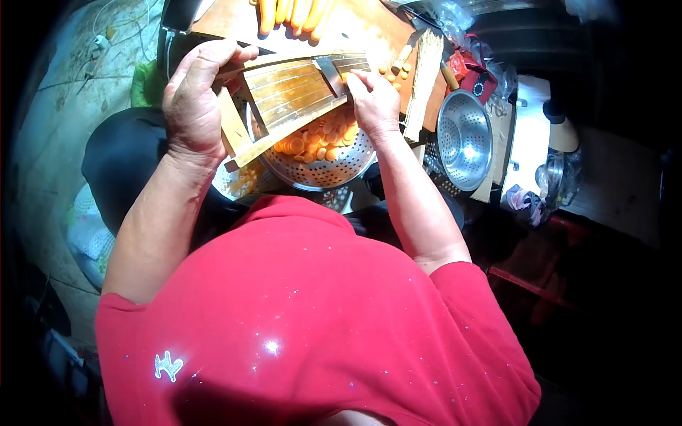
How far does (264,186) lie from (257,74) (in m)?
0.498

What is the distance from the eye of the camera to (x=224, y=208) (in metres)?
0.282

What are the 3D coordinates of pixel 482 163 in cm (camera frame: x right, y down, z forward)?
(57.2, -16.9, 75.6)

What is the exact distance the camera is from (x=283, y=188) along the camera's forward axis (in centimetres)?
67.0

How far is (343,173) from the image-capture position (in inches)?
21.78

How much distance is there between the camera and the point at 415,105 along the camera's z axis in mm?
515

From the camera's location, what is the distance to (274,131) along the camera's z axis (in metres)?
0.209

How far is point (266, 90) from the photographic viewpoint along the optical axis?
197 millimetres

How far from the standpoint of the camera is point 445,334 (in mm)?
150

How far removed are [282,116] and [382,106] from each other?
5.88 inches

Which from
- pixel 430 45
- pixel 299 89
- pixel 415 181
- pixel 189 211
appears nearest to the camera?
pixel 189 211

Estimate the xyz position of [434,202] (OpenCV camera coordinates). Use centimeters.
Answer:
(12.5, -0.2, 28.3)

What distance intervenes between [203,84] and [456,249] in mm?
338

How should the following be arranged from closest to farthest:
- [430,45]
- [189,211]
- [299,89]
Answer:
1. [189,211]
2. [299,89]
3. [430,45]

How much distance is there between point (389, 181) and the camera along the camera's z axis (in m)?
0.317

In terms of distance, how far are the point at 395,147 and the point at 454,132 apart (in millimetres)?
653

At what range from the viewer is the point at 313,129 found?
50.1cm

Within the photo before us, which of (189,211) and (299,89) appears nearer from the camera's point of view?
(189,211)

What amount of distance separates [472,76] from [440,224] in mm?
700

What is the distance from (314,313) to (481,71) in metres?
0.904

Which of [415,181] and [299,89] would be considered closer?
[299,89]

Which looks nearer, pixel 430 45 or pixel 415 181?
pixel 415 181

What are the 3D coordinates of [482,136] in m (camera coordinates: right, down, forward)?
(0.582, -0.283, 0.751)
